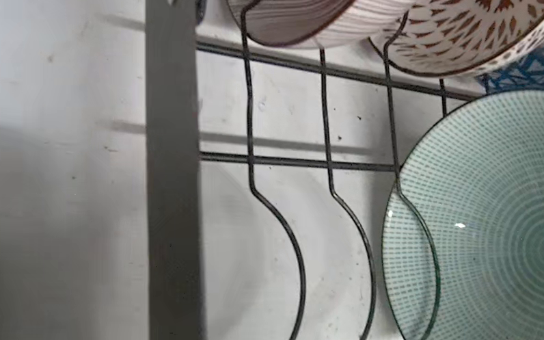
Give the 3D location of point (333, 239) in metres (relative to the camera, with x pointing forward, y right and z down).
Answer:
(0.202, 0.028, 0.029)

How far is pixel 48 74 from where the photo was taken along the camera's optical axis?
169 millimetres

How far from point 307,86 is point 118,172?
9.0 centimetres

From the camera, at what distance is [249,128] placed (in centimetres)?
19.5

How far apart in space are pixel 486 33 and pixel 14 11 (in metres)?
0.20

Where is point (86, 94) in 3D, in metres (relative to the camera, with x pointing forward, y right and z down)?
(0.173, -0.063, -0.024)

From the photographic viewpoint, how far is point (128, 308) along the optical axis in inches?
6.35

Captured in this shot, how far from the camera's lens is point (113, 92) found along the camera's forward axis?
0.18 metres

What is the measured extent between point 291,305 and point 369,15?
0.11 m

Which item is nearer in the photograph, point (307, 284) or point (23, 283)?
point (23, 283)

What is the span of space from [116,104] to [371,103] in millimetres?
119

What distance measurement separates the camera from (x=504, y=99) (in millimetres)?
167

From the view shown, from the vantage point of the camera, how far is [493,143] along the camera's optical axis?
0.18 meters

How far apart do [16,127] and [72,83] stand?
0.02 meters

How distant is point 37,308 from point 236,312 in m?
0.07

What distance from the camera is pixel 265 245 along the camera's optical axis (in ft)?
0.61

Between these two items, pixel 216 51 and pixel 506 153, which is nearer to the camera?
pixel 506 153

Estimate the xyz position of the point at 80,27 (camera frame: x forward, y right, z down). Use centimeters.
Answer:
(17.8, -6.7, -4.7)

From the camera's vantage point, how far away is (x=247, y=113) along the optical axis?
0.20m

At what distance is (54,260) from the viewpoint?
0.512ft
